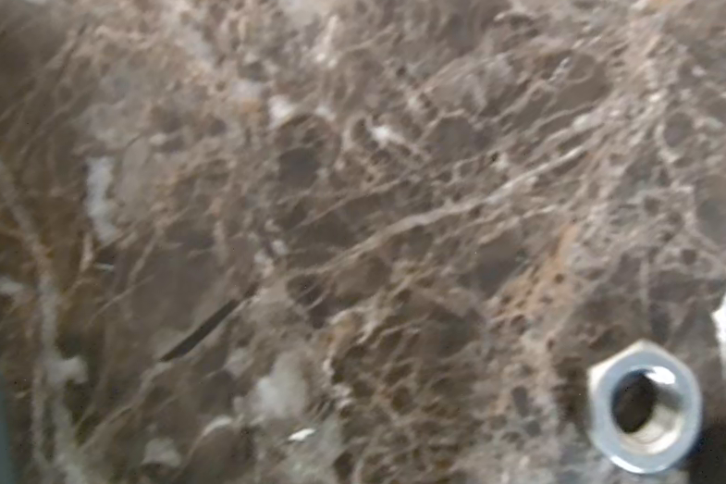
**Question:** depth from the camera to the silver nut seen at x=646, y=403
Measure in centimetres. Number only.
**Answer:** 12.6

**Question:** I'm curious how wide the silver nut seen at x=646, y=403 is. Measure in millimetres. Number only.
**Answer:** 22

